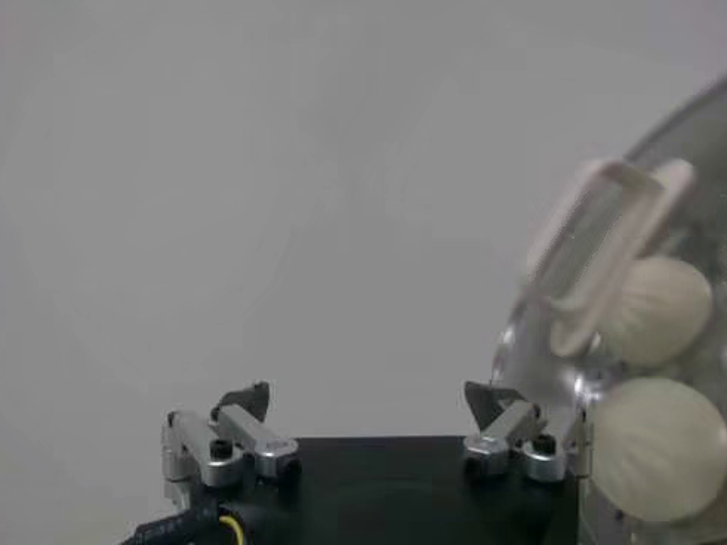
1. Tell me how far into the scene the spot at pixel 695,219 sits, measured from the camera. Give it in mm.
About 349 mm.
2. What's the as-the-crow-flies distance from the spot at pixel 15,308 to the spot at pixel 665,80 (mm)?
About 809 mm apart.
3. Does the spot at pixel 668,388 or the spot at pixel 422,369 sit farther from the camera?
My answer is the spot at pixel 422,369.
